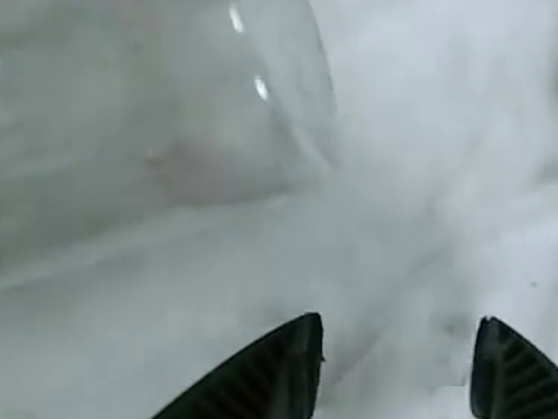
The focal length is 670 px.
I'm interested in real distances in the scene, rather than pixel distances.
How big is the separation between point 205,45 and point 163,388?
0.070m

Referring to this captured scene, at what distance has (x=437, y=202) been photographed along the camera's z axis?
0.400 feet

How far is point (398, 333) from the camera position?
13.1 cm

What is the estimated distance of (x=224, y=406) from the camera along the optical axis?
0.105 meters

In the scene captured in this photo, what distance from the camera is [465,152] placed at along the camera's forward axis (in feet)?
0.389

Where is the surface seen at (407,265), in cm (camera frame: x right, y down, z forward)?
(2.5, 1.1, 12.7)

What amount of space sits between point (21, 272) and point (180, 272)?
0.105 ft

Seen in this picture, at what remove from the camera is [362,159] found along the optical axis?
122 millimetres

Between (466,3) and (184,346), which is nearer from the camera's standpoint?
(466,3)

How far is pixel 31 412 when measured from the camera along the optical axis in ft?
0.493

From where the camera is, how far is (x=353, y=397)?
0.137m

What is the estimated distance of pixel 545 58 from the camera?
0.111 meters

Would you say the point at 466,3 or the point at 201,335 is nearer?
the point at 466,3

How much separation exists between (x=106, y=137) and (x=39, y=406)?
0.206 feet

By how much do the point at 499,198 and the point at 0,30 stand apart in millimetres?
92

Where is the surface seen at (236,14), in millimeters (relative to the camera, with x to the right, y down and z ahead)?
(-7, -33, 118)

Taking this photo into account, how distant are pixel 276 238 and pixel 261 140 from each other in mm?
19

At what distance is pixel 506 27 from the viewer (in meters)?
0.111

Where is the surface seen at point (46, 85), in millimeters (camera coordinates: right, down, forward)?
(-40, -21, 128)
